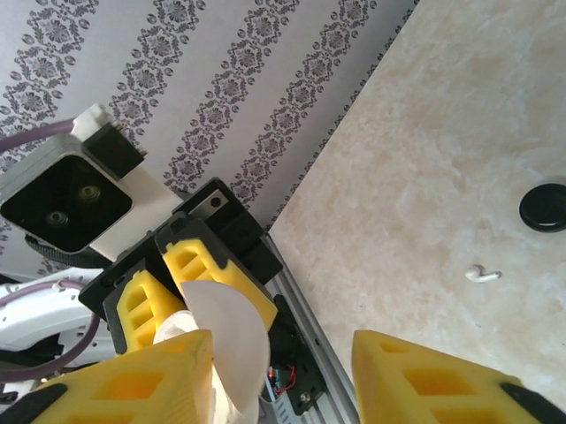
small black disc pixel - [548, 208]
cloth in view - no
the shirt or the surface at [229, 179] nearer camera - no shirt in this image
